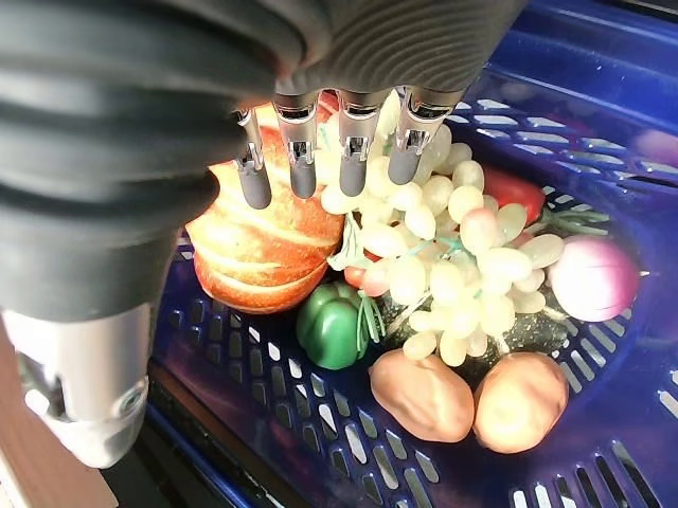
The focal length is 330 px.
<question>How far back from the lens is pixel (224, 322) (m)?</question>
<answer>0.316 m.</answer>
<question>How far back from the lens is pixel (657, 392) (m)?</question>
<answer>0.234 m.</answer>
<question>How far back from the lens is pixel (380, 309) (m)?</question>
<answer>0.307 m.</answer>
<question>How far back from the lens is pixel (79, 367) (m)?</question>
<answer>0.060 m.</answer>
